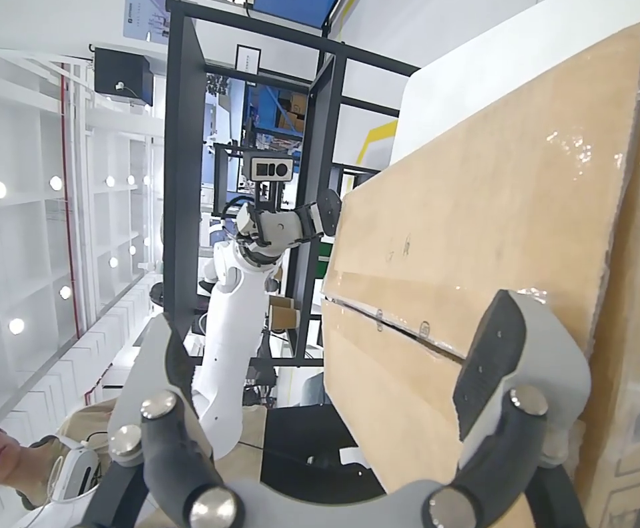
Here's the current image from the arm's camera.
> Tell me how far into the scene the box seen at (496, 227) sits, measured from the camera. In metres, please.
Approximately 0.123 metres.
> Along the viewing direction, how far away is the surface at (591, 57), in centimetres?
The depth is 9.2 centimetres.
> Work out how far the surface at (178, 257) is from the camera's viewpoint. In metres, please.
It's 0.772 metres away.
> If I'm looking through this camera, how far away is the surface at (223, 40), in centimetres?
About 354.8 centimetres.
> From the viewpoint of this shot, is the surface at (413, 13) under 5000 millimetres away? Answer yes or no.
Yes.
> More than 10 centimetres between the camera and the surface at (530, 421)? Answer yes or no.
No.
